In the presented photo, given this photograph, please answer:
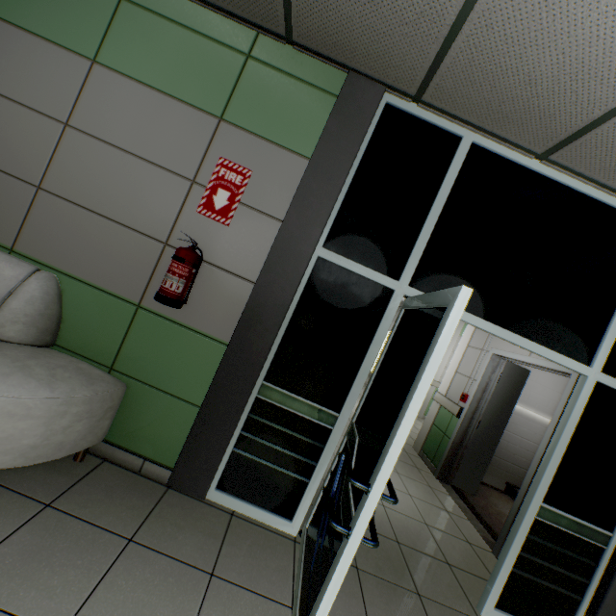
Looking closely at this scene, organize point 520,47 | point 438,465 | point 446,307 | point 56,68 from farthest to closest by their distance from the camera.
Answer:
1. point 438,465
2. point 56,68
3. point 520,47
4. point 446,307

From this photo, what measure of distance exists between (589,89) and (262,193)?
6.48 ft

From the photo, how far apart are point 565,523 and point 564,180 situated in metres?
2.60

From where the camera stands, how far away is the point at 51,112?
7.33 feet

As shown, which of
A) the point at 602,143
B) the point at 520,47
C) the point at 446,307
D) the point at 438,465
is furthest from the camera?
the point at 438,465

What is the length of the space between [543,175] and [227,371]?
2.78 m

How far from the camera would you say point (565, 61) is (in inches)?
61.8

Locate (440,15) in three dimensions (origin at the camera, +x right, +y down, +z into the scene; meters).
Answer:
(0.69, -1.53, 1.62)

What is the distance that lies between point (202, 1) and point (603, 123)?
9.03ft

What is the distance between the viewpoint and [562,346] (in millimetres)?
2348

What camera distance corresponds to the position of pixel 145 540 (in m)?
1.78

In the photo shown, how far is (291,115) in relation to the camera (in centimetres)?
226

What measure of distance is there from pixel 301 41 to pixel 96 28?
1.50 meters

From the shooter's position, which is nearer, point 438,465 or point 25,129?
point 25,129

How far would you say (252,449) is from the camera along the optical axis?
91.5 inches

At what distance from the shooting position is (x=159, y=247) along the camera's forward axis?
226 centimetres

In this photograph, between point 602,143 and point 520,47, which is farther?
point 602,143

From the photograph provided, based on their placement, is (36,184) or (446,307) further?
(36,184)

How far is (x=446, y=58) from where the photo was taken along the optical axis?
5.99 feet

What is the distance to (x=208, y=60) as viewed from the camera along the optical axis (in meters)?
2.24

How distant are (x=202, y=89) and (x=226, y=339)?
1.83 meters

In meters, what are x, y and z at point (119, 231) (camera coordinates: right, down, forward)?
(-1.38, -0.56, 2.25)

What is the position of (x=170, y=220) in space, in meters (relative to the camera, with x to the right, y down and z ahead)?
(-1.01, -0.64, 2.26)
